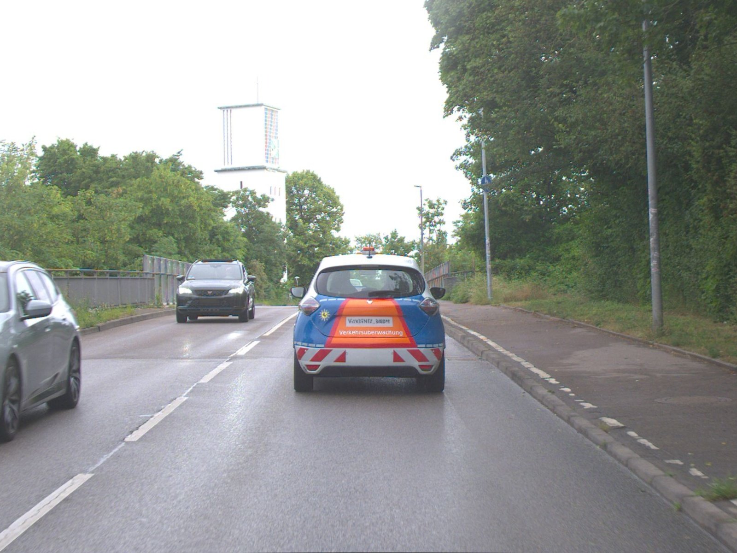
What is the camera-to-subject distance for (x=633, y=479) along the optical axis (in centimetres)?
1098

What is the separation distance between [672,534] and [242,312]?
32.4 m

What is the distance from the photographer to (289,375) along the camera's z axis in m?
20.1

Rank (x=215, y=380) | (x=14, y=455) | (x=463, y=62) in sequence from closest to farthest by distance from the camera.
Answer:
(x=14, y=455) < (x=215, y=380) < (x=463, y=62)

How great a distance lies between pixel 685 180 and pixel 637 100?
156 inches

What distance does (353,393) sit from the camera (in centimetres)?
1663

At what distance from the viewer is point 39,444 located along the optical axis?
509 inches

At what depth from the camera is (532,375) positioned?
19023 millimetres

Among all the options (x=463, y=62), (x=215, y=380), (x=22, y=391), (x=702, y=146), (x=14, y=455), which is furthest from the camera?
(x=463, y=62)

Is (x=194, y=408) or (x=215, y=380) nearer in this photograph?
(x=194, y=408)

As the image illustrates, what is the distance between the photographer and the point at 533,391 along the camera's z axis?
18001mm

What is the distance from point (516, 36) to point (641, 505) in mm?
29016

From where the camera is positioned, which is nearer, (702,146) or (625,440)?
(625,440)

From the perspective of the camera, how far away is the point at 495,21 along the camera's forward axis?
38693 mm

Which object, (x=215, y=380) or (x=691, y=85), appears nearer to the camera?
(x=215, y=380)

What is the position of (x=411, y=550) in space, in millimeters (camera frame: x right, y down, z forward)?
(221, 1414, 8215)

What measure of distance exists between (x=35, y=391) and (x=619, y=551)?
6.82 m

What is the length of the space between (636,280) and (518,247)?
27872 mm

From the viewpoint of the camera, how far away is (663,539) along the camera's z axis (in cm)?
864

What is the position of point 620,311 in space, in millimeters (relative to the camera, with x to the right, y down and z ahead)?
(5301, 732, 33157)

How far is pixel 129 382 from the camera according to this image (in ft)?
63.3

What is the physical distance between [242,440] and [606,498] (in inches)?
160

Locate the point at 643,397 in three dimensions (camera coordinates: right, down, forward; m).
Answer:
(2.82, 1.24, 16.22)
